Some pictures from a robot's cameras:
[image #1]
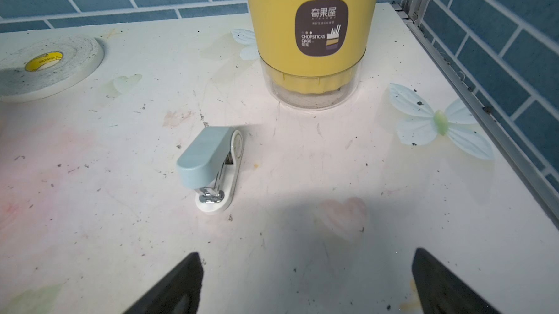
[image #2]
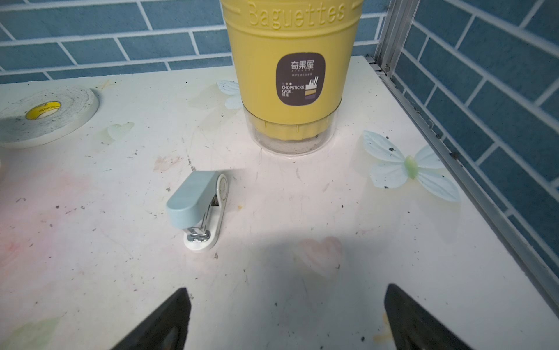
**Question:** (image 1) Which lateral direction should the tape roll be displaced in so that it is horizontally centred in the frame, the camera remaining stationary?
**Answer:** right

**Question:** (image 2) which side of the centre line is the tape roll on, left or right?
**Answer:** left

